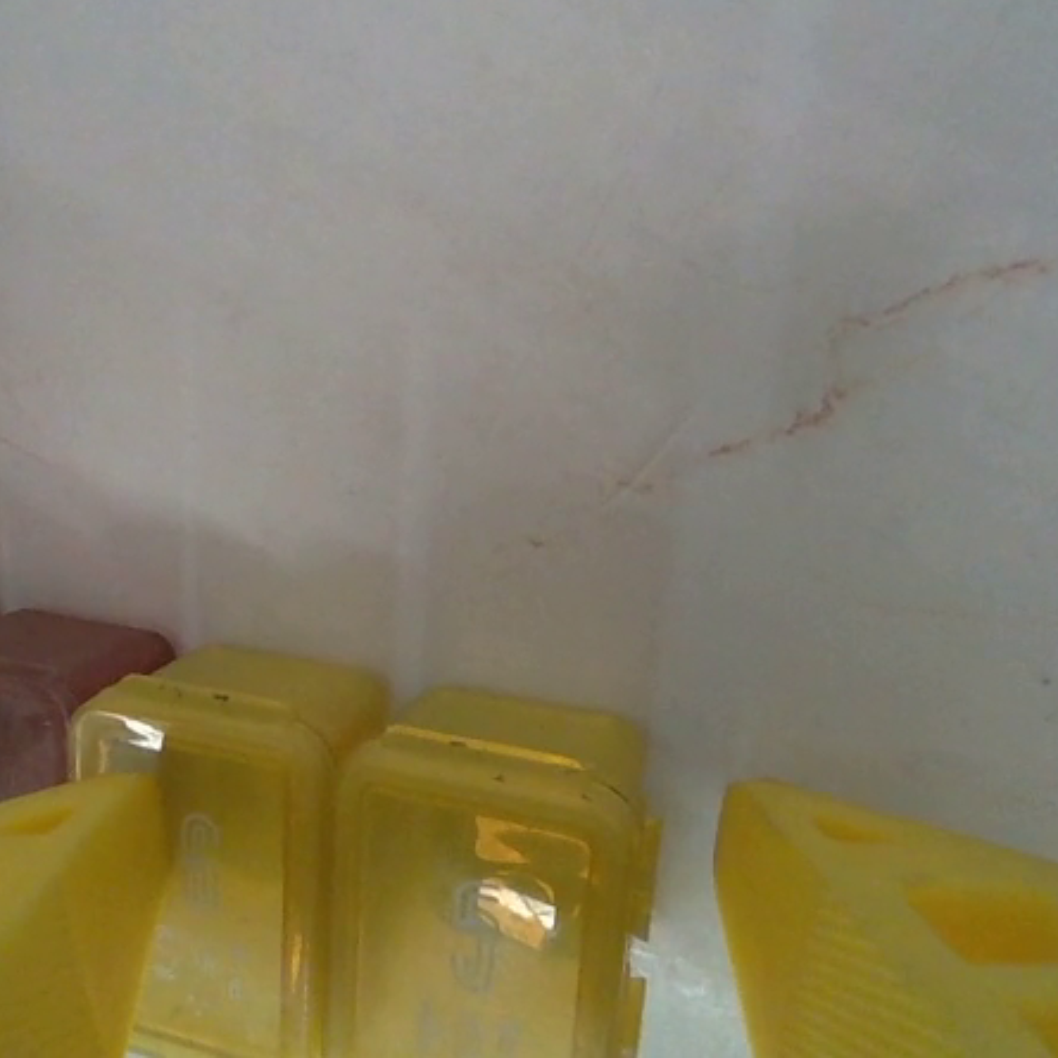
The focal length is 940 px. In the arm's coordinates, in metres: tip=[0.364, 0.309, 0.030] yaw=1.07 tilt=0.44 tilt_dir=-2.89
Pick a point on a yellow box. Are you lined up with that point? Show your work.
Yellow box: at (243, 716)
Going straight down, the gripper lands at: (441, 821)
Error right in the picture ~ -0.018 m
Error up in the picture ~ 0.011 m
Picture right, in the arm's axes = (cos(yaw), sin(yaw)) = (cos(1.07), sin(1.07)) = (0.480, 0.877)
Picture up, in the arm's axes = (-sin(yaw), cos(yaw)) = (-0.877, 0.480)
Move = error right * picture right + error up * picture up = -0.018 * (0.480, 0.877) + 0.011 * (-0.877, 0.480) = (-0.018, -0.011) m
New position = tip + move = (0.364, 0.309) + (-0.018, -0.011) = (0.346, 0.298) m
Length of the move = sqrt((-0.018)**2 + (-0.011)**2) = 0.021 m
Lined up (within 0.02 m)? 0.021 >= 0.02, so no
